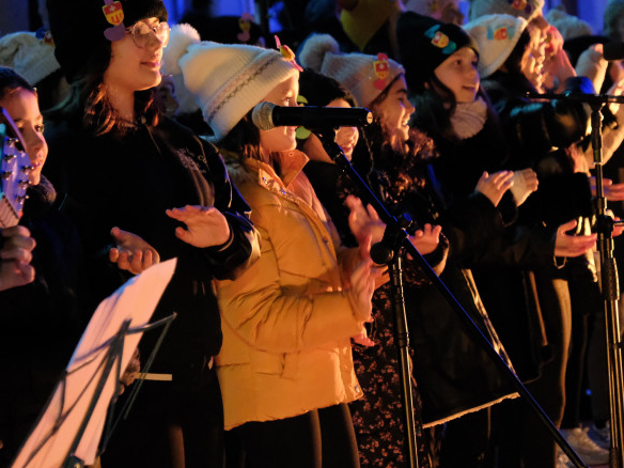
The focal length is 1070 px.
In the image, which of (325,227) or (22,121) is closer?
(22,121)

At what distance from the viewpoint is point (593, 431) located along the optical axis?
202 inches

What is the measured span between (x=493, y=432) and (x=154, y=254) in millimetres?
1921

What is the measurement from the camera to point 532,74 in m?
4.35

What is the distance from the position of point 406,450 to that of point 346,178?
1.11m

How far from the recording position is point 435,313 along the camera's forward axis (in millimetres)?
3382

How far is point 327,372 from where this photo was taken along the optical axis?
276 cm

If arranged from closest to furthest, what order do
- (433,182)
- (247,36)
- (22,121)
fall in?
(22,121)
(433,182)
(247,36)

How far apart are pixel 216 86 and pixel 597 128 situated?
1.24 m

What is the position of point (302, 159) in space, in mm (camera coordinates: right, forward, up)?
(-25, 2973, 207)

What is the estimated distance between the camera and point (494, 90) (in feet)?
14.1

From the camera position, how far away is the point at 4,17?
23.0 ft

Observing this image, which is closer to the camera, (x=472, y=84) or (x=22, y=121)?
(x=22, y=121)

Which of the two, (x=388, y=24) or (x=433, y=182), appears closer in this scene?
(x=433, y=182)

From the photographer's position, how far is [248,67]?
112 inches

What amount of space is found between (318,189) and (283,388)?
755 millimetres

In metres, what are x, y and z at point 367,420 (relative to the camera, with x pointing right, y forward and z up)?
(0.16, 3.15, -0.55)

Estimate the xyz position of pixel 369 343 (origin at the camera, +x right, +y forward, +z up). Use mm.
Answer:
(156, 2918, -298)

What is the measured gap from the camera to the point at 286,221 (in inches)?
110

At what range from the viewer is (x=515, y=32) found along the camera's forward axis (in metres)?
4.25

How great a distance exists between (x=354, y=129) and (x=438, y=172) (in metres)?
0.67

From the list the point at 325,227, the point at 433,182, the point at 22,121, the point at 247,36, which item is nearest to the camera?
the point at 22,121

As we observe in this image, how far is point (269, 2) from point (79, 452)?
618 centimetres
